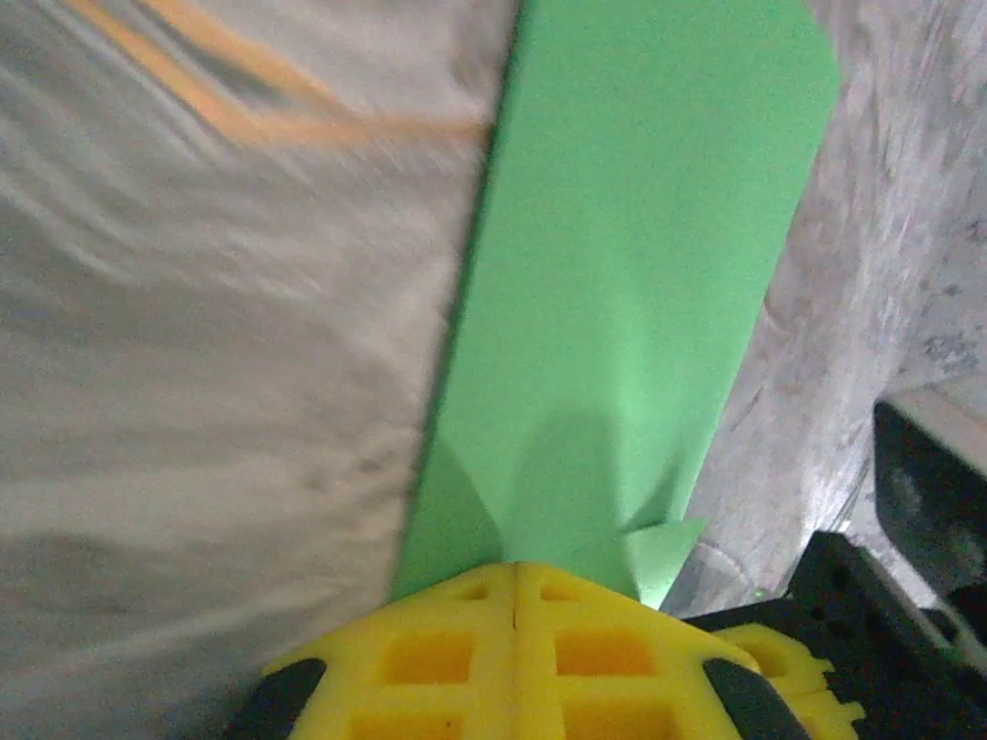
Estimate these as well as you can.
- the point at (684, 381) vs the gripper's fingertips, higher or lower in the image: higher
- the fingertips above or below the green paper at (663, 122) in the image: below
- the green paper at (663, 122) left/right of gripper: right
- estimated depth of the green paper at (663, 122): 8.4 centimetres
